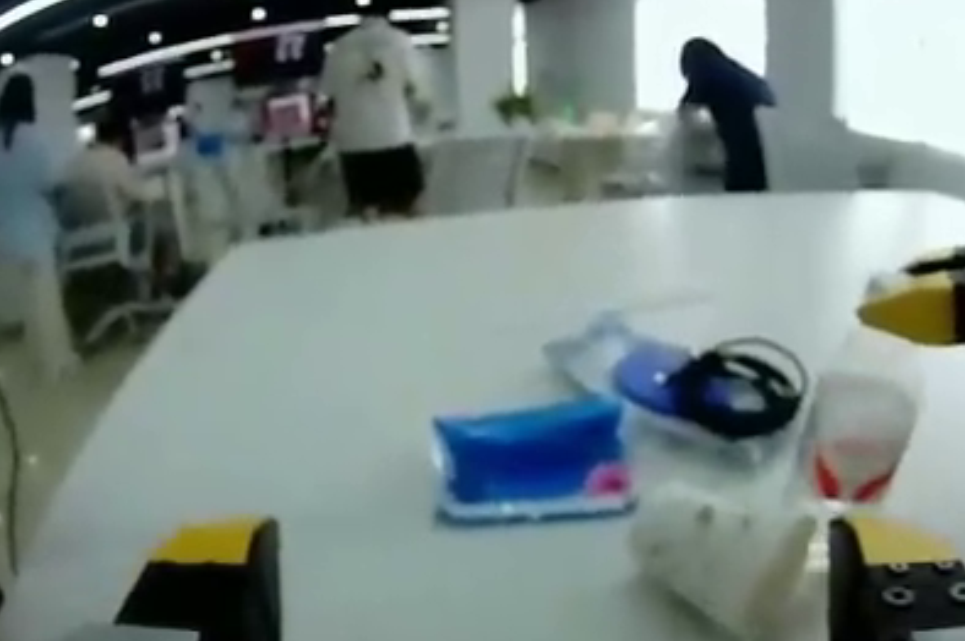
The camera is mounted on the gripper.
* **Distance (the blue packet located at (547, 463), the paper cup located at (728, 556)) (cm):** 15.5
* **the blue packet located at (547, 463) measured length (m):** 0.127
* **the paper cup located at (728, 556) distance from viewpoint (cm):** 20.6
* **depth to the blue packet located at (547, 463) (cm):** 33.7
